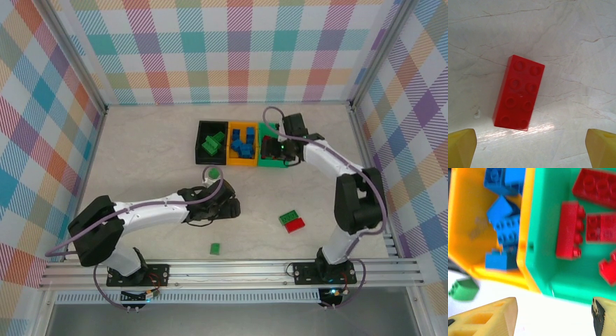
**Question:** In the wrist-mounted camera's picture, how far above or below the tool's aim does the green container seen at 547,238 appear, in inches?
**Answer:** 1.0 inches up

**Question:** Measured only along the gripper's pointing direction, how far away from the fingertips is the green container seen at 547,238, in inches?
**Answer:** 2.4 inches

